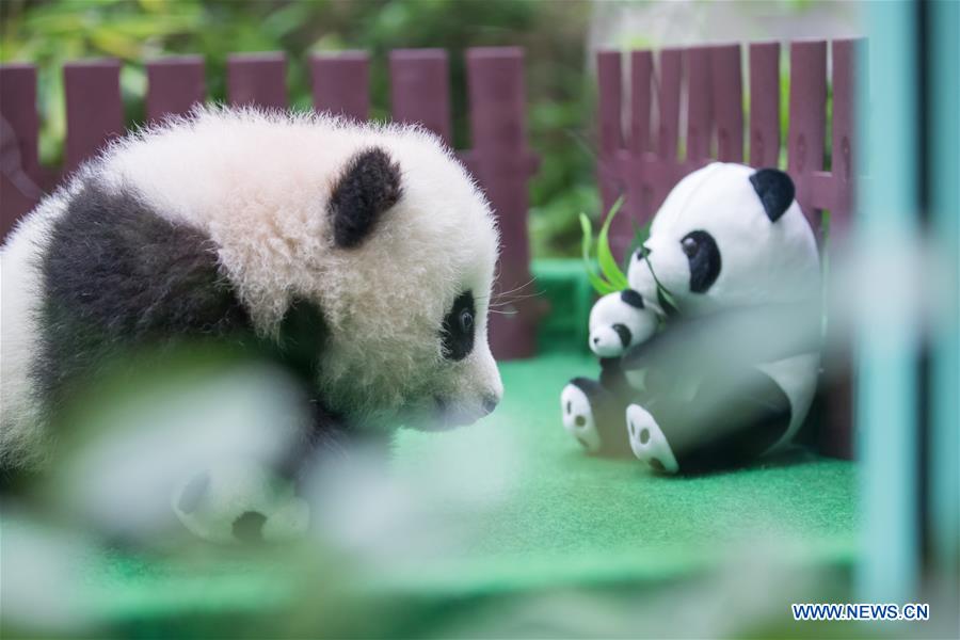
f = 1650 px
Straight-line distance, the small plush panda cub located at column 609, row 345 to the wooden fence picket located at column 506, row 186 (feet)?
1.7

Find the depth of the small plush panda cub located at column 609, row 345. Measure in feet.
5.3

What's the as-the-crow-flies distance from the maroon wooden fence located at column 732, row 139 to the white plush panda toy located at column 718, row 325 (feet)?
1.0

How much distance lies between pixel column 190, row 238 and pixel column 641, row 75, point to point (feet)?
3.1

Depth estimate for the maroon wooden fence located at column 732, row 139, please. Measure in feet.
6.0

Tell me the distance from the viewpoint to the white plush panda toy located at column 718, row 325. Measure in feet.
5.2

Tell me how far into the scene the wooden fence picket located at column 506, row 186 sits, measured from the camera. Measure in feet.
6.9

